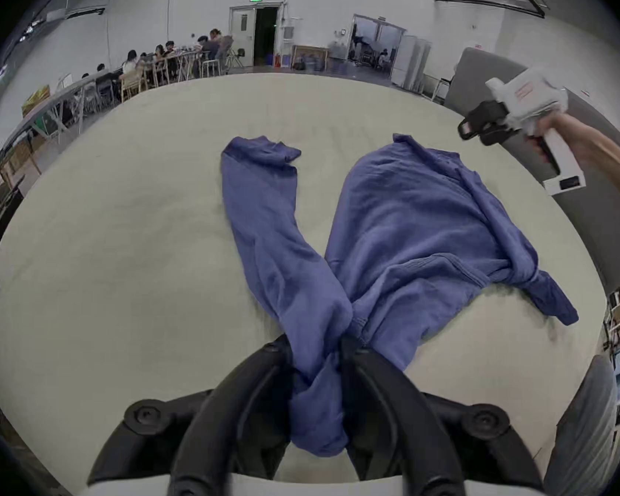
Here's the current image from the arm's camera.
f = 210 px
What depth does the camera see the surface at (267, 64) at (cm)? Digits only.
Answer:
477.2
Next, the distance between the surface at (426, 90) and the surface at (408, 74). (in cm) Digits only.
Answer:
130.1
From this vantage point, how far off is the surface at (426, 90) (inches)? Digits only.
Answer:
198.0
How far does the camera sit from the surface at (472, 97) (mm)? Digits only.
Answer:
782
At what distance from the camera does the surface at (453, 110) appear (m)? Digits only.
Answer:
0.966
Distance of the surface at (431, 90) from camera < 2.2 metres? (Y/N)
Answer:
N.
